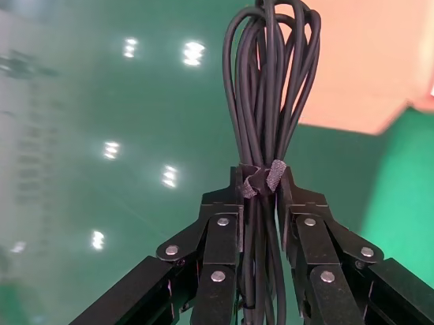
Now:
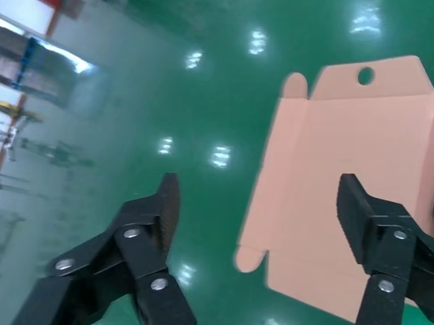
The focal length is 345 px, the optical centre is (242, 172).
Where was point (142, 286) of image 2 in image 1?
on the gripper
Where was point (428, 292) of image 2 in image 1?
on the gripper
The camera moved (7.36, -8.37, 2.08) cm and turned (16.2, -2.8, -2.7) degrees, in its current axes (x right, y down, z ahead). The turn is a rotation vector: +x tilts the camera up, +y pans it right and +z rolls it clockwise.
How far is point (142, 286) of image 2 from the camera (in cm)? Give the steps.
In image 1: it moves with the camera, so can't triangulate
Depth: about 8.9 cm
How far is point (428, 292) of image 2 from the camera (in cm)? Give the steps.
In image 1: it moves with the camera, so can't triangulate
Depth: about 10.9 cm
